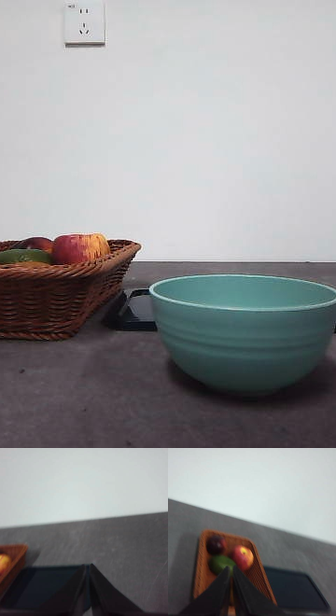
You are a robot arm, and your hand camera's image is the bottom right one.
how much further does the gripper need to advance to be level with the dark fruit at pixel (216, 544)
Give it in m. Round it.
About 0.34 metres, forward only.
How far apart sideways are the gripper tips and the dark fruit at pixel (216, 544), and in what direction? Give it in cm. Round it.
For the dark fruit at pixel (216, 544): 5 centimetres left.
